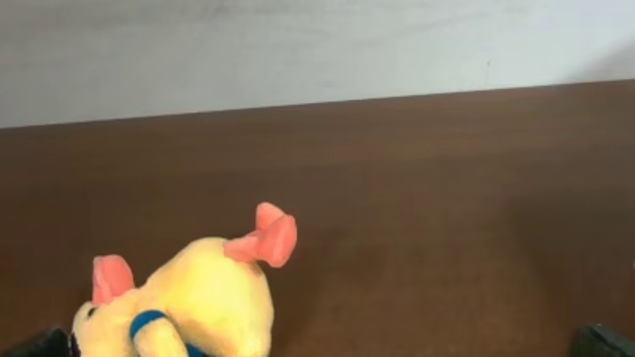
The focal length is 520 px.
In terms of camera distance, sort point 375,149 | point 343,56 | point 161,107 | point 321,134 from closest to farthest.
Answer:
point 375,149 → point 321,134 → point 343,56 → point 161,107

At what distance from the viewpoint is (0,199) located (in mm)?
508

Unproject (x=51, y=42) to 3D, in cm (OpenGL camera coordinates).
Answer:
(-31.1, 16.0, -60.3)

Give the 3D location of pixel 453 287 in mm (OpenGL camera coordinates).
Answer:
(89, -72, -338)

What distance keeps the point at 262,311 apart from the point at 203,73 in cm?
38.5

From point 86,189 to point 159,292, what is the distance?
254 mm

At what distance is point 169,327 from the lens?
0.286 m

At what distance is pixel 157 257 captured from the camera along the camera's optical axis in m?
0.400

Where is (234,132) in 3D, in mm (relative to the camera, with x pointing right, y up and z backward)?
(-93, 52, -579)

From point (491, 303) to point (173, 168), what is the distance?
33.6 cm

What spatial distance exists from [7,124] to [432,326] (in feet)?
1.985

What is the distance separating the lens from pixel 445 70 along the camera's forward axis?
595 mm

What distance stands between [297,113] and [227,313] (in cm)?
35.6

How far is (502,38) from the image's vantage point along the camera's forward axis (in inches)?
22.52

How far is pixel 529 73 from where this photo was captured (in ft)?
1.939

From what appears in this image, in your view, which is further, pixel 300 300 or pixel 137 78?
pixel 137 78

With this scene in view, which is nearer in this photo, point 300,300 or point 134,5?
point 300,300

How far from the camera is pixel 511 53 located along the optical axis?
0.580 m

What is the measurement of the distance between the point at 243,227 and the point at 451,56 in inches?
12.74

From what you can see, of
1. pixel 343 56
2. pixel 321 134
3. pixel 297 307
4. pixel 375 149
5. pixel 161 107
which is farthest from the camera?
pixel 161 107

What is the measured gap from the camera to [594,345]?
0.086 meters

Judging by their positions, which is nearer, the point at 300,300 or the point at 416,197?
the point at 300,300

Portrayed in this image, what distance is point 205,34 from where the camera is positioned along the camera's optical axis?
58.8 cm
